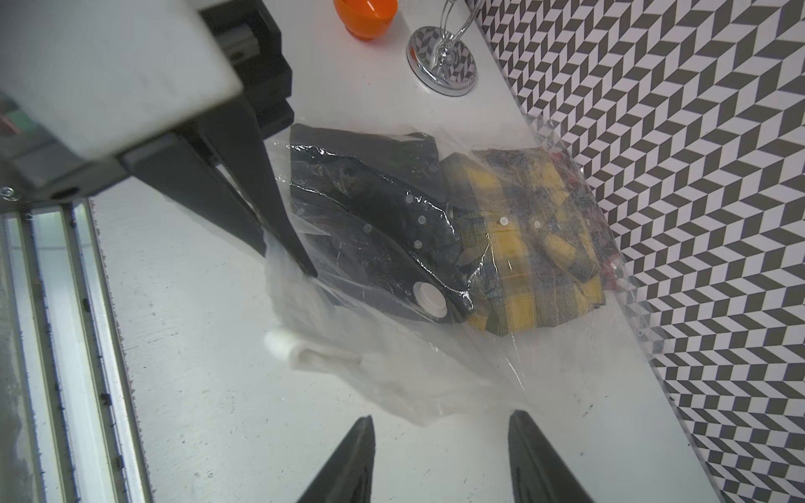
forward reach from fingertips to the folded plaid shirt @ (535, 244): 316 millimetres.
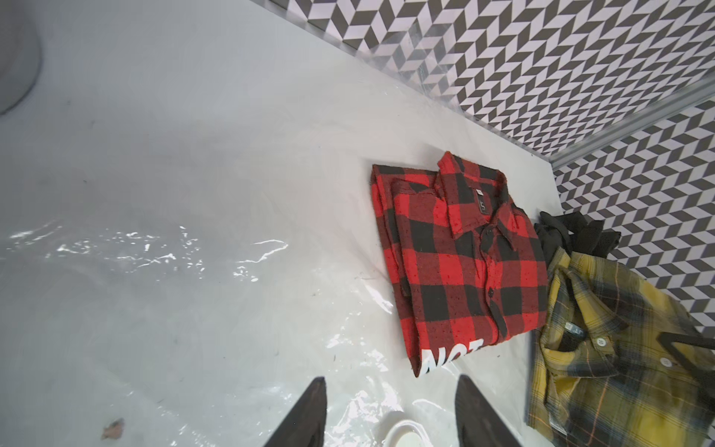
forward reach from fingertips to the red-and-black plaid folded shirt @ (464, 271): 197 millimetres.
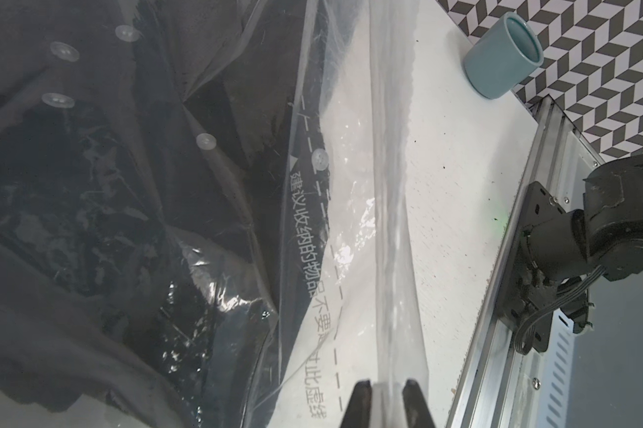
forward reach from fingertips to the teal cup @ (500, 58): 377 millimetres.
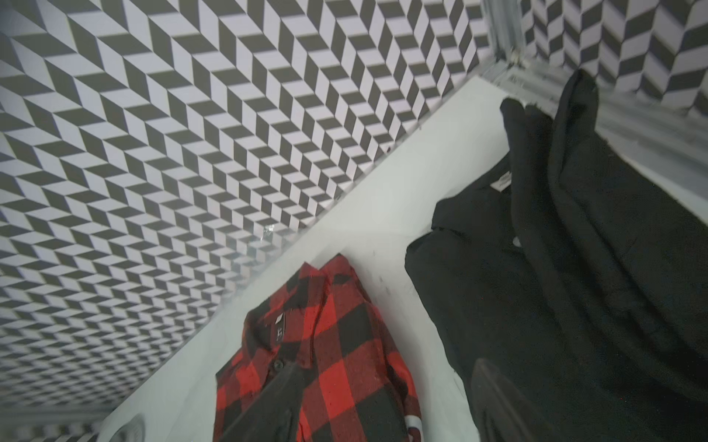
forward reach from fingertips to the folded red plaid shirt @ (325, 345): 120 millimetres.
